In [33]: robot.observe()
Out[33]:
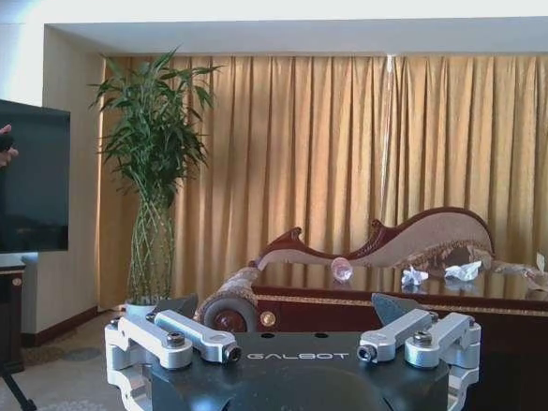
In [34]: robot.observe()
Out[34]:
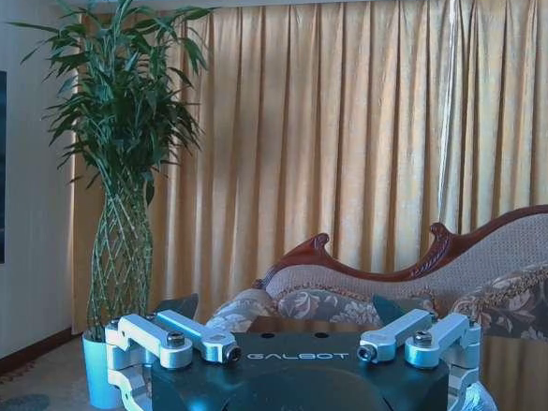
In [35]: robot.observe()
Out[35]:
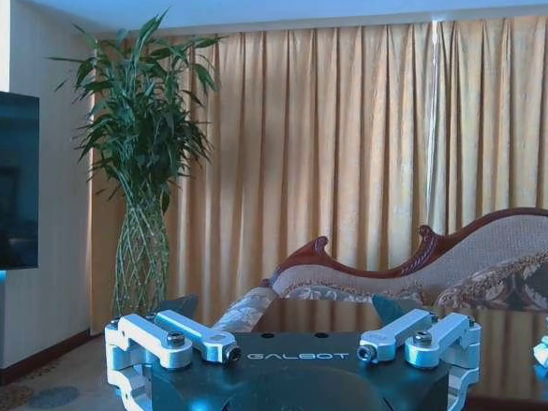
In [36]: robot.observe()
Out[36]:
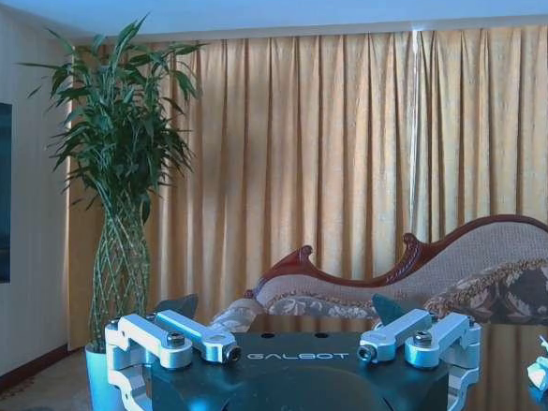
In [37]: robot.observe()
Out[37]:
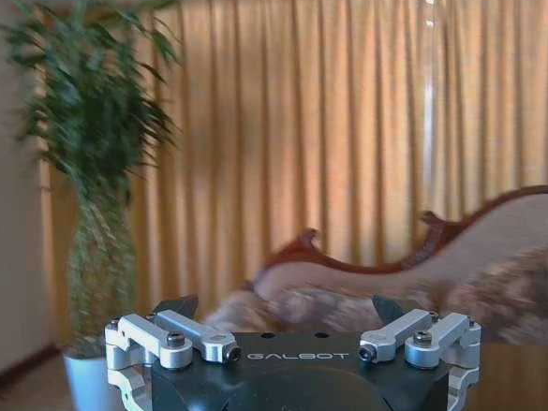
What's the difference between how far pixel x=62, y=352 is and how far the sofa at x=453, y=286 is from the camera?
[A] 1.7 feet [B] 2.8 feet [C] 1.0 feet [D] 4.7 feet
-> B
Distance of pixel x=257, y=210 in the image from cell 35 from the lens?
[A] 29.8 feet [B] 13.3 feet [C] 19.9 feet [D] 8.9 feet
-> D
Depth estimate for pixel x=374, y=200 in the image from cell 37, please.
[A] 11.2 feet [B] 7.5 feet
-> B
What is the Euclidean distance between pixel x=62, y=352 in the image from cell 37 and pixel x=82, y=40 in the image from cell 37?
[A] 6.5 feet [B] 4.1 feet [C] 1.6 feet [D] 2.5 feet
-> A
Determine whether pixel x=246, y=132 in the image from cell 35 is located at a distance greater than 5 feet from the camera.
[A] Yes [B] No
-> A
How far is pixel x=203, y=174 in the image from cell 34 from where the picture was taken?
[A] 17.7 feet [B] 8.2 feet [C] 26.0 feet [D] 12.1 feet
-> B
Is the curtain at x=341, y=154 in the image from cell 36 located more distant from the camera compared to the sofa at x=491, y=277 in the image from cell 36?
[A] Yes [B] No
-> A
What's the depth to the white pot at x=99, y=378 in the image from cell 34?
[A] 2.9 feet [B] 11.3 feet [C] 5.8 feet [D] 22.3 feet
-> C
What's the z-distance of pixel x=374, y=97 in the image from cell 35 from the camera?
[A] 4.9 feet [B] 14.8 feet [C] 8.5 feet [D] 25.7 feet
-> C
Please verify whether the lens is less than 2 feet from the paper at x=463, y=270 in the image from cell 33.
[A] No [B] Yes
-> A
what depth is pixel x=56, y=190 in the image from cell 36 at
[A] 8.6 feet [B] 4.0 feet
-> A
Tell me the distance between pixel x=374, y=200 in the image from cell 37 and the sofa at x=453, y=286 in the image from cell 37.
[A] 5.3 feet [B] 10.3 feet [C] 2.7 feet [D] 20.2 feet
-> C
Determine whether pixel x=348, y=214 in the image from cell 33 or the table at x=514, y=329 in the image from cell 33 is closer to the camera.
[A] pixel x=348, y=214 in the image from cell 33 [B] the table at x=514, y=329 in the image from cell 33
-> B
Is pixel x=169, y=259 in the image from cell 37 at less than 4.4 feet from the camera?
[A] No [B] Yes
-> A
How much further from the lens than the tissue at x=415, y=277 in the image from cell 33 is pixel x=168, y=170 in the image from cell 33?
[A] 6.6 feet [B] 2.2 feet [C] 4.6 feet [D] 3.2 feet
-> C
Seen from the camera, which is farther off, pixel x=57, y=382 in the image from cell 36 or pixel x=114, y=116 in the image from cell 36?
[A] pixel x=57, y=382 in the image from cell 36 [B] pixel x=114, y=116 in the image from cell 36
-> A
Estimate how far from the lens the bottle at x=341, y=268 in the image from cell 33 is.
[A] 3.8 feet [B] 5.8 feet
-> A
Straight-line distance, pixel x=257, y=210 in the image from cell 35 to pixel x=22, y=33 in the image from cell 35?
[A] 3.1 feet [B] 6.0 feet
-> B
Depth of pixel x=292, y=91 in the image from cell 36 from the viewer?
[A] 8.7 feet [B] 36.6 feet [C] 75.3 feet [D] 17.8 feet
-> A
